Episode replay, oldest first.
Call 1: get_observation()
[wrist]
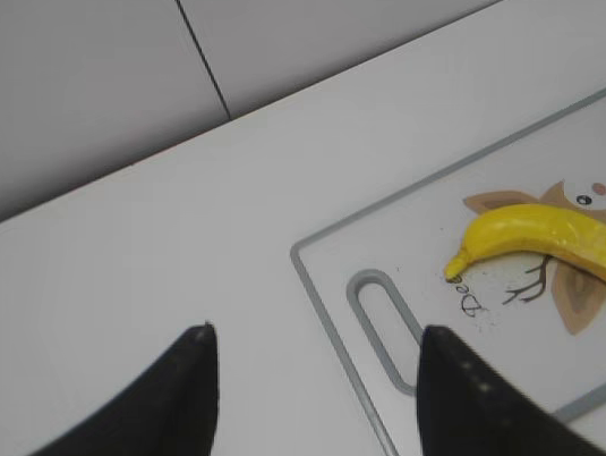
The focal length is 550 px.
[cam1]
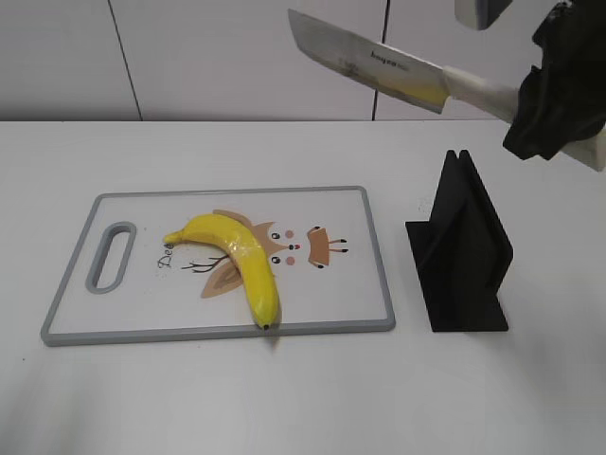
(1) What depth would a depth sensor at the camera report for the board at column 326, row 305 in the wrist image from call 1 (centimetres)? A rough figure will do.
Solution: 47 centimetres
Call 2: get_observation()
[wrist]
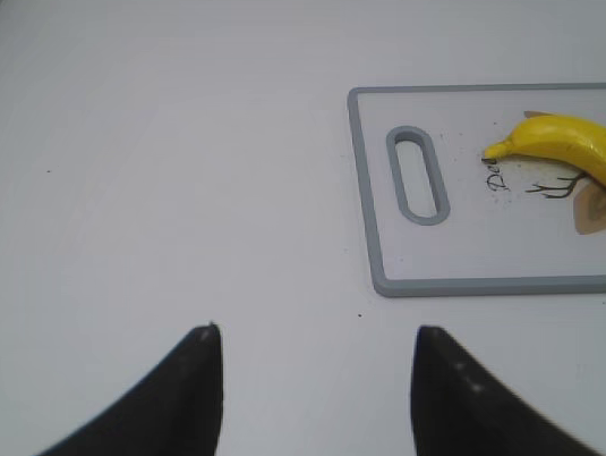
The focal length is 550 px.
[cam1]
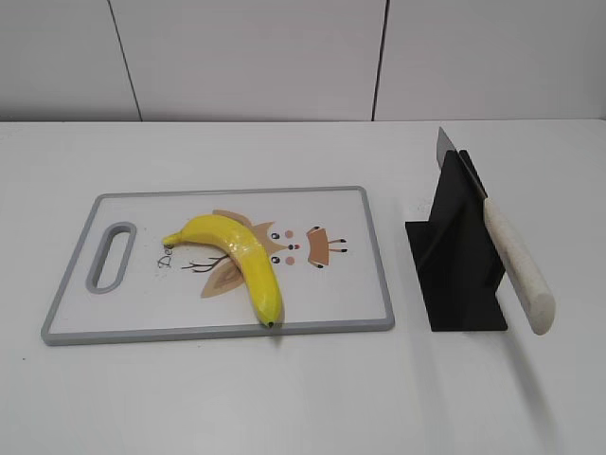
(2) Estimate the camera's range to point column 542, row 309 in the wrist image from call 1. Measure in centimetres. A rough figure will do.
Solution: 42 centimetres
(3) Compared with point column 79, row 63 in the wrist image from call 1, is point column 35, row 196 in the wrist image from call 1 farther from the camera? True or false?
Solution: true
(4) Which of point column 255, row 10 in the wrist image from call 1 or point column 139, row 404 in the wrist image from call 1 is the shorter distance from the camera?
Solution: point column 139, row 404 in the wrist image from call 1
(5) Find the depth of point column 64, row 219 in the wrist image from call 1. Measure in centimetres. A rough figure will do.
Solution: 61 centimetres
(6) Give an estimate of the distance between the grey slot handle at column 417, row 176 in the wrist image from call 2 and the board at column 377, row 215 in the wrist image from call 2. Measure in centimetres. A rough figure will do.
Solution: 6 centimetres
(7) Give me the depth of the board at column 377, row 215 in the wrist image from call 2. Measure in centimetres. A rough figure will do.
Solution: 43 centimetres
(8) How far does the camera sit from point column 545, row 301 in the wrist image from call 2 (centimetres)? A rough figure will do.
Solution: 39 centimetres
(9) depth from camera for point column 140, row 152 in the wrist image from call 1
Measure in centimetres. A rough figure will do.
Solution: 65 centimetres
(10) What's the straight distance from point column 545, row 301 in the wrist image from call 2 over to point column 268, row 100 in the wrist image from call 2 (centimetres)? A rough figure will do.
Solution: 30 centimetres
